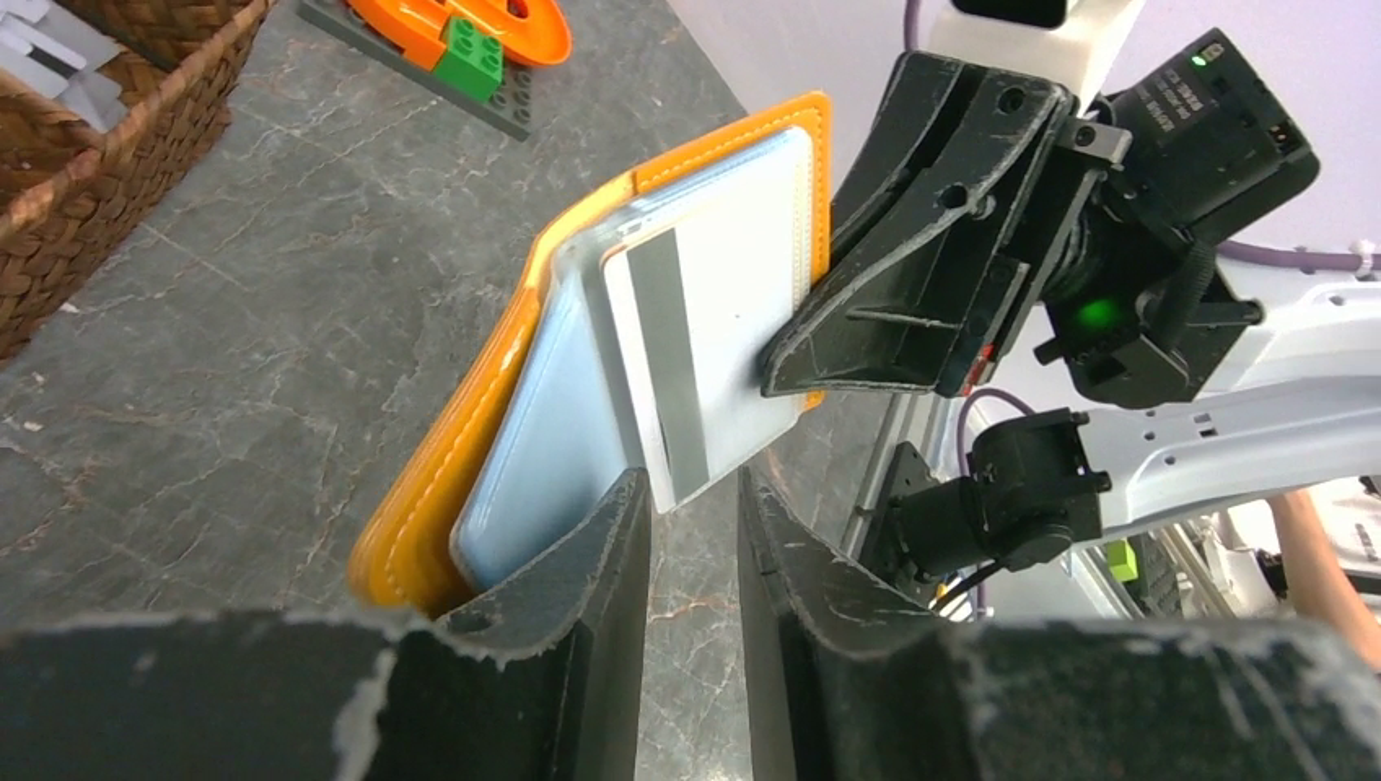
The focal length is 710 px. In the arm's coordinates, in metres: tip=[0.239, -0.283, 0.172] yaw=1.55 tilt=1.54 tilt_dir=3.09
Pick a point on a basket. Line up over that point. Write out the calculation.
Basket: at (83, 179)
Going straight down, the gripper lands at: (385, 654)
Gap right in the picture ≈ -0.128 m
Gap up in the picture ≈ 0.071 m
Picture right, in the arm's axes = (cos(yaw), sin(yaw)) = (cos(1.55), sin(1.55)) = (0.021, 1.000)
Picture up, in the arm's axes = (-sin(yaw), cos(yaw)) = (-1.000, 0.021)
Move = gap right * picture right + gap up * picture up = -0.128 * (0.021, 1.000) + 0.071 * (-1.000, 0.021) = (-0.074, -0.127) m
Goal = tip + move = (0.239, -0.283) + (-0.074, -0.127) = (0.165, -0.410) m
Distance to move = sqrt((-0.074)^2 + (-0.127)^2) = 0.147 m
Lined up already (within 0.02 m)? 0.147 >= 0.02, so no
